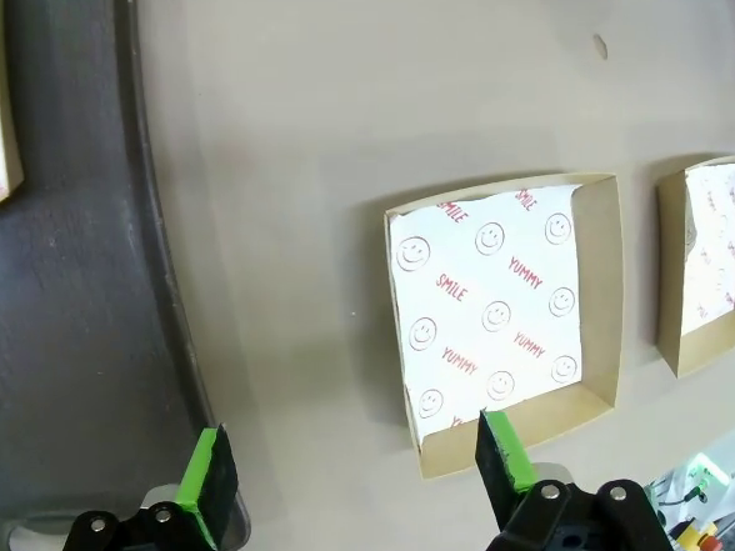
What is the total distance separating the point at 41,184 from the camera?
0.17 m

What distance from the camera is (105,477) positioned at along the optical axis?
21.0 cm

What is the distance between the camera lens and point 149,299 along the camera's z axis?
0.20 m

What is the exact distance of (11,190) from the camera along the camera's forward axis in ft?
0.52

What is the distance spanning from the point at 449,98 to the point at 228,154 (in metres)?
0.11

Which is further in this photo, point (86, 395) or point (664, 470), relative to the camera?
point (664, 470)

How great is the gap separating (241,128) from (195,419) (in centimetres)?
14.7

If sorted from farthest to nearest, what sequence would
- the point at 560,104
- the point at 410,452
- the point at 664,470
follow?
the point at 664,470 → the point at 410,452 → the point at 560,104

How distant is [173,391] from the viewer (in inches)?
8.24

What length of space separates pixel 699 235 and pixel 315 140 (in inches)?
11.11

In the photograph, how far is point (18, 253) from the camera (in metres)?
0.18

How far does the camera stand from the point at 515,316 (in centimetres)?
24.8

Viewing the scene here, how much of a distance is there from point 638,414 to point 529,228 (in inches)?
7.32

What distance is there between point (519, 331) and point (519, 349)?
11mm

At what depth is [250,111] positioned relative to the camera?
0.641 ft

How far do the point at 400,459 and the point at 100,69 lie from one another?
26.4 cm

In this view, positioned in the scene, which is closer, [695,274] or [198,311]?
[198,311]

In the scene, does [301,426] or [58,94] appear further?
[301,426]

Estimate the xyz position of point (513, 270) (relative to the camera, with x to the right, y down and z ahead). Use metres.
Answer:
(0.080, -0.003, 0.241)

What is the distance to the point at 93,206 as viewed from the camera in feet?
0.60

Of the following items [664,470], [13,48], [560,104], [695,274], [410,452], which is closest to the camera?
[13,48]

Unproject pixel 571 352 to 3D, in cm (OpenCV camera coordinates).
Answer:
(12.9, 4.8, 26.3)

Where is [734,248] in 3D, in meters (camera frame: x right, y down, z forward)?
(0.305, -0.025, 0.288)
